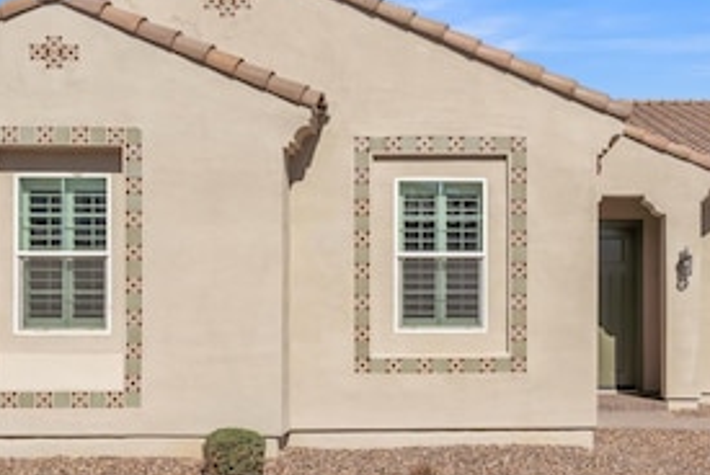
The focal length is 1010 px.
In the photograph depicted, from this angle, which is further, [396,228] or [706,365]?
[706,365]

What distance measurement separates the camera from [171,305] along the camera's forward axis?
11440mm

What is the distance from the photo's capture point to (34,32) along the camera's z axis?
38.8 ft

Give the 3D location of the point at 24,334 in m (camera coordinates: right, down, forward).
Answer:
(-3.67, 1.11, 11.83)

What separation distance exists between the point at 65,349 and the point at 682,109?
565 inches

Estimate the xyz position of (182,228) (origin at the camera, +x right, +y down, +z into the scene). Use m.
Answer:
(-1.87, -0.08, 11.48)

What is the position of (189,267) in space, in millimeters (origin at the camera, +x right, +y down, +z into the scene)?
(-1790, 345, 11431)

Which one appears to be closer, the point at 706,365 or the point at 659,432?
the point at 659,432

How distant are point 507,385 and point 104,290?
4.73 metres

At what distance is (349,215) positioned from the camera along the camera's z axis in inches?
478

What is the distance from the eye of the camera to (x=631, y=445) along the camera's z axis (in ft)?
39.1

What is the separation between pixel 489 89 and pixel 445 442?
168 inches

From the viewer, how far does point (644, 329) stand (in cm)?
1653

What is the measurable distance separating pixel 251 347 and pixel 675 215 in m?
7.46

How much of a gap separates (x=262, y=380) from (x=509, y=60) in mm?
4756

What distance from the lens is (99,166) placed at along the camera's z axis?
468 inches

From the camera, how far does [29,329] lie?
38.9 feet

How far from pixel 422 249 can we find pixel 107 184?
3642 mm

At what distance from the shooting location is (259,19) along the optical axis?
12765mm

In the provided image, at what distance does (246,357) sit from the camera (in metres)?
11.3
